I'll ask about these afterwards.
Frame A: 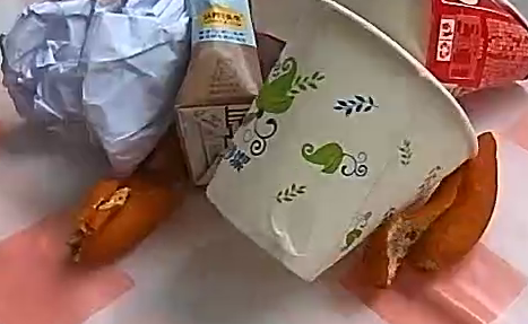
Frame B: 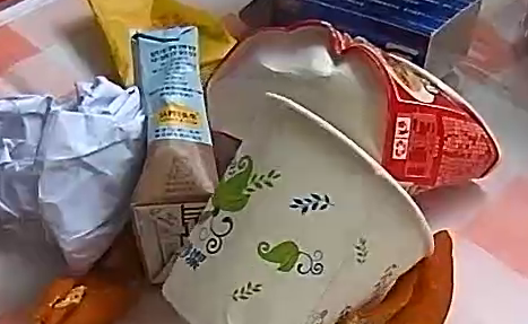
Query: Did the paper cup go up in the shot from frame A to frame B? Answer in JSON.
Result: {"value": "no"}
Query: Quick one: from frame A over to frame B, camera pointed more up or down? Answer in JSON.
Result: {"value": "up"}
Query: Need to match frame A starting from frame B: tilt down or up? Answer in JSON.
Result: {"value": "down"}
